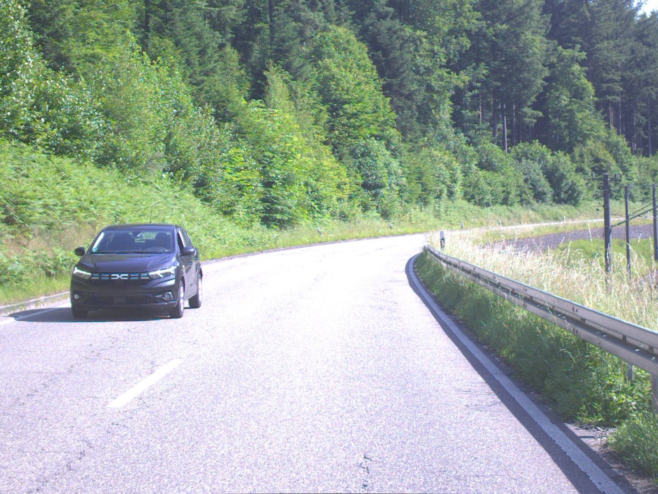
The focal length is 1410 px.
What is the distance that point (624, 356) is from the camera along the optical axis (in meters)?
12.1

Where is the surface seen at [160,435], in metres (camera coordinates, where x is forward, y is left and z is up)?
(10.25, 1.22, -1.36)

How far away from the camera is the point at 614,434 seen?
10406 millimetres

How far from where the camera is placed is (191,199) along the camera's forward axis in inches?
2405

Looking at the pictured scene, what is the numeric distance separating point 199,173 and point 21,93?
3066 cm

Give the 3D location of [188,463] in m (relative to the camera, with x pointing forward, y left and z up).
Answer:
(8.96, 0.89, -1.37)

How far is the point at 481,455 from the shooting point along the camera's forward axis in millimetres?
9443

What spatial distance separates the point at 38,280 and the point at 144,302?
368cm

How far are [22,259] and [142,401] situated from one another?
45.7 ft

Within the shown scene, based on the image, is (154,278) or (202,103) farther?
(202,103)

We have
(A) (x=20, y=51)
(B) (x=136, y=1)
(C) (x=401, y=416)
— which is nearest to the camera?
(C) (x=401, y=416)

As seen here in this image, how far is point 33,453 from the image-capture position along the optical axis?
9.39 m

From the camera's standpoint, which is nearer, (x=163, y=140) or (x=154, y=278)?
(x=154, y=278)

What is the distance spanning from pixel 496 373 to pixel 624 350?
12.2 feet

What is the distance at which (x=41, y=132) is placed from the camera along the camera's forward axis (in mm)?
43303

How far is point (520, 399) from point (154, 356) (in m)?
5.39

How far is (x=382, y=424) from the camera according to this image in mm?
10874

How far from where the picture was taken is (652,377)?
11042 millimetres

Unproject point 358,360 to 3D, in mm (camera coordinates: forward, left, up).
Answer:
(15774, -332, -1266)

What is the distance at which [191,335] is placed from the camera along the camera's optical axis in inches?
757

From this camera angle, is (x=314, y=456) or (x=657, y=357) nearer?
(x=314, y=456)

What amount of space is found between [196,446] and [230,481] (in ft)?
4.20

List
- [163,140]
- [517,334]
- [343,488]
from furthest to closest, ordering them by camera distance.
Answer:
[163,140], [517,334], [343,488]
